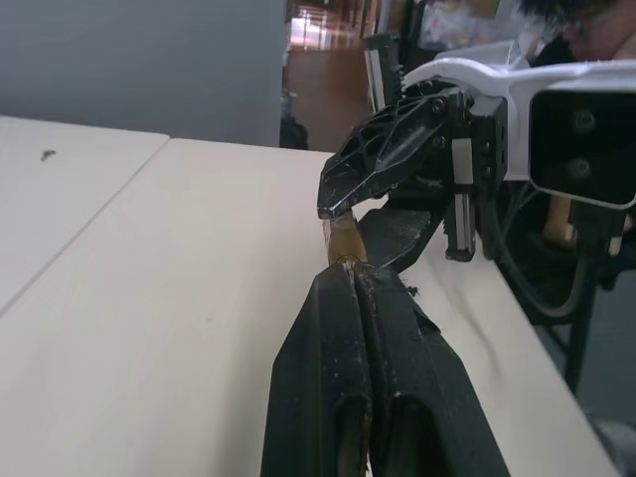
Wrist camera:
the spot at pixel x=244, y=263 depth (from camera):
33.8 cm
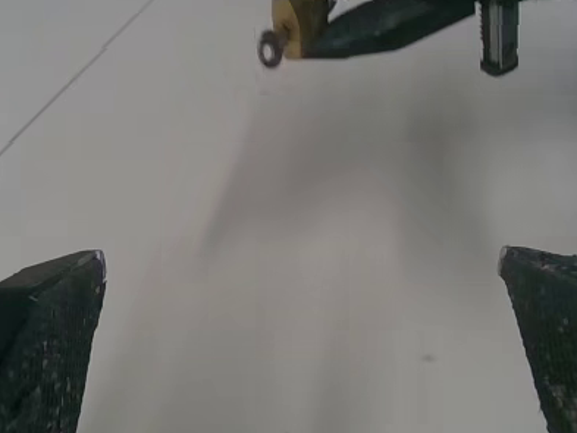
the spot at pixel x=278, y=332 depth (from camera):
23.8 cm
